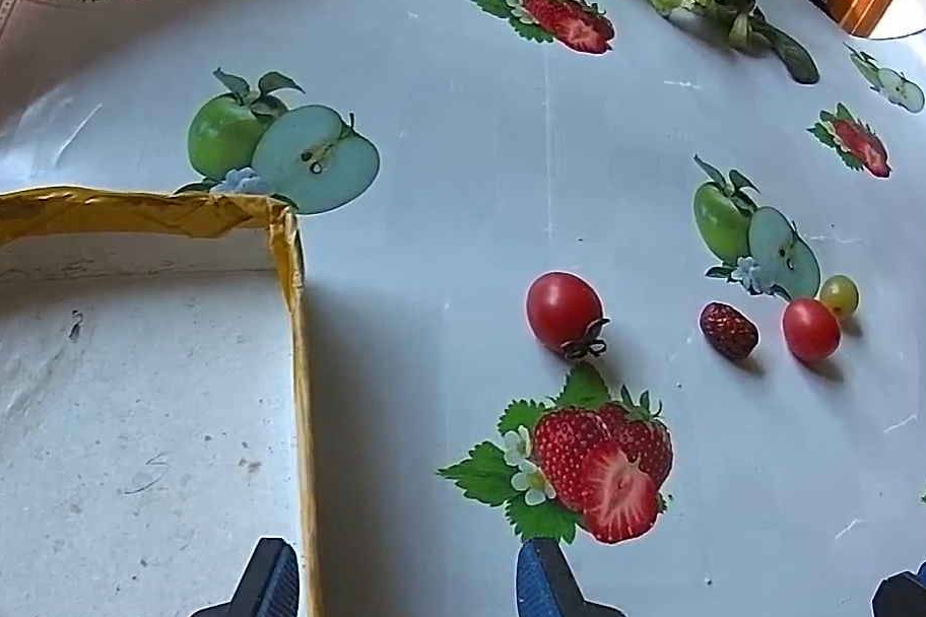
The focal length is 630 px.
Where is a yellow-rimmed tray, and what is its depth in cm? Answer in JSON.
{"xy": [298, 378], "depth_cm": 18.0}
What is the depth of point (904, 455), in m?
0.248
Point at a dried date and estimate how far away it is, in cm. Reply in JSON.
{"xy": [729, 332], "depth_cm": 25.1}
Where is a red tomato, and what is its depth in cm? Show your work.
Pixel: (561, 312)
Endpoints: (557, 271), (573, 359)
Size in the image = sqrt((573 - 557)**2 + (359 - 271)**2) = 89 px
True size ~ 3.5 cm
Distance = focal length * true size / size in the image = 630 * 3.5 / 89 = 24.8 cm
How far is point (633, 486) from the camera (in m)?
0.226
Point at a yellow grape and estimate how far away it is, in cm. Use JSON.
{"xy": [839, 293], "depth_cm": 27.2}
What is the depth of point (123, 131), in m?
0.260
